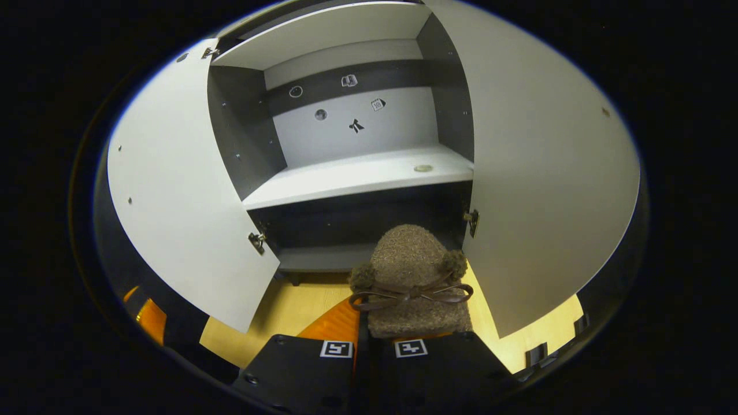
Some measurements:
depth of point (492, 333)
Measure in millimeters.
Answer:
about 255 mm
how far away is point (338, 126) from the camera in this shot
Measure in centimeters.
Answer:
about 50 cm
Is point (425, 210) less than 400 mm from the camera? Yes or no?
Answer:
no
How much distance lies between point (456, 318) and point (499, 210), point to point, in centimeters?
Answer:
about 20 cm
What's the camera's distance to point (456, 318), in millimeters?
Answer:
about 77 mm
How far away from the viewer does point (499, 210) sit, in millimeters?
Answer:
about 215 mm
